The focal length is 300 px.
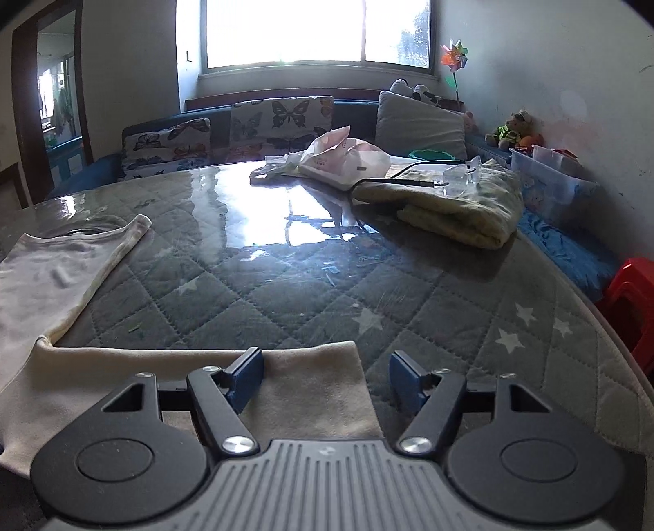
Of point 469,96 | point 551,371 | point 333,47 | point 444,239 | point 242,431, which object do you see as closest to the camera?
point 242,431

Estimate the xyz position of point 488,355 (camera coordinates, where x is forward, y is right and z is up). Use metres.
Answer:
(0.171, 0.103, -0.046)

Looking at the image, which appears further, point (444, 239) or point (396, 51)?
point (396, 51)

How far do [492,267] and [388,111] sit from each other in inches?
67.00

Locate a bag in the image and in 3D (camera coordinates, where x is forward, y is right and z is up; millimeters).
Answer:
[339,159], at (372, 16, 162)

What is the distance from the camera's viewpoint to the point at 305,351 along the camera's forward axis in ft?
0.50

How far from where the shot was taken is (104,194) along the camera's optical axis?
1.493 feet

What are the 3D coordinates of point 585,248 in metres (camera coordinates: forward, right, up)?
(0.914, 1.066, 0.146)

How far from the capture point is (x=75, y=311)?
185 millimetres

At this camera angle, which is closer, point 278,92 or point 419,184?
point 419,184

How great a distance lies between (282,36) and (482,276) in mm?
2758

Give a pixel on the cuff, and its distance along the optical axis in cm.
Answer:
(319, 379), 14.2 cm

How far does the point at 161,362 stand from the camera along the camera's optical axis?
0.472 feet

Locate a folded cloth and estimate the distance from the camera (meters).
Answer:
[457,204], 0.271 meters

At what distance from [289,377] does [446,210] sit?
0.23 m

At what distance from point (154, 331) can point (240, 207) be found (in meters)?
0.21

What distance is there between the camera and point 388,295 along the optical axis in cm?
22.0

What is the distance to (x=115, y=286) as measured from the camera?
22.6cm

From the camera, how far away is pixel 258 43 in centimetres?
195.3

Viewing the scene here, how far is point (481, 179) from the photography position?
0.32m
